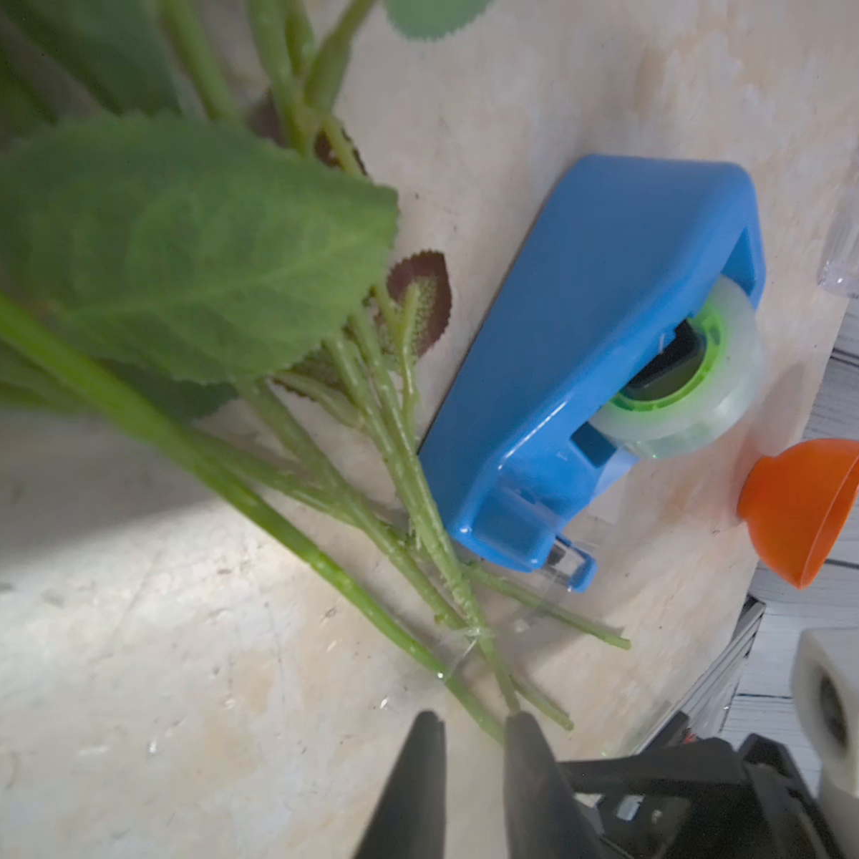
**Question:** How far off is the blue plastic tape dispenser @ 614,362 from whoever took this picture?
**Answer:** 11.8 cm or so.

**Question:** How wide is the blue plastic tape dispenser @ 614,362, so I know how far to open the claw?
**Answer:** My estimate is 7.0 cm.

